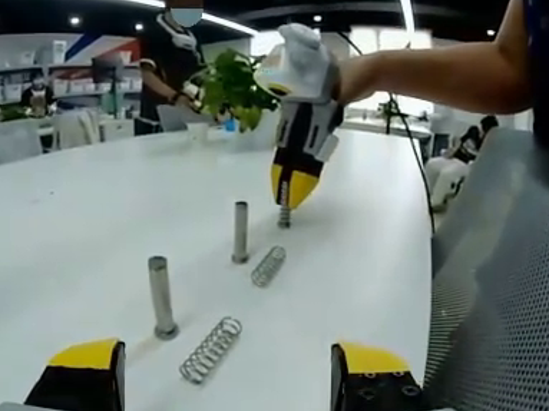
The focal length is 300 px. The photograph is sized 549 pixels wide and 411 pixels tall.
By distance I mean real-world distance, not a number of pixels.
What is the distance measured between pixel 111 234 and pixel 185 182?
0.239 meters

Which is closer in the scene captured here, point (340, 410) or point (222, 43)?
point (340, 410)

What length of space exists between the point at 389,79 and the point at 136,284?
346 millimetres

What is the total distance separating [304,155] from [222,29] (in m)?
5.777

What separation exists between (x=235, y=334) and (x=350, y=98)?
26.8 cm

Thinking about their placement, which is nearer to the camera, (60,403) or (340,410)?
(60,403)

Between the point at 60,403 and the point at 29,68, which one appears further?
the point at 29,68

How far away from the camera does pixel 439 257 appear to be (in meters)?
0.328

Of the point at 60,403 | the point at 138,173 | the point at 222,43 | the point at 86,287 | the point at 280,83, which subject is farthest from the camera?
the point at 222,43

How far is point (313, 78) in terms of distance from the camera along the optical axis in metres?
0.283

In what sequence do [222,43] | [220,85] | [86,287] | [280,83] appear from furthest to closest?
[222,43] → [220,85] → [280,83] → [86,287]

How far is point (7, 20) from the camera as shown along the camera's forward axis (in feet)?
8.119

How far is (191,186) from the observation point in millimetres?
524

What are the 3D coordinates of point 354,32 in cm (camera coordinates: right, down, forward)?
(147.1, -295.8, 449.6)

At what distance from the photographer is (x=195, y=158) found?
0.775 m

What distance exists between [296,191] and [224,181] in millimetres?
256

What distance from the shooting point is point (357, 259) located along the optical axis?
0.303 m

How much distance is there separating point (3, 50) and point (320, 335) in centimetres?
519.9

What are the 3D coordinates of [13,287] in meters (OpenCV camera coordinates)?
(-0.234, 0.077, 0.192)

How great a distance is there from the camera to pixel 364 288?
0.832 ft

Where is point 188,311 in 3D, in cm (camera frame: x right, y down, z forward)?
(-6.3, 8.0, 21.1)

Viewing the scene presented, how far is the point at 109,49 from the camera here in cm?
397.8

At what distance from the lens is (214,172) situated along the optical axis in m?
0.632
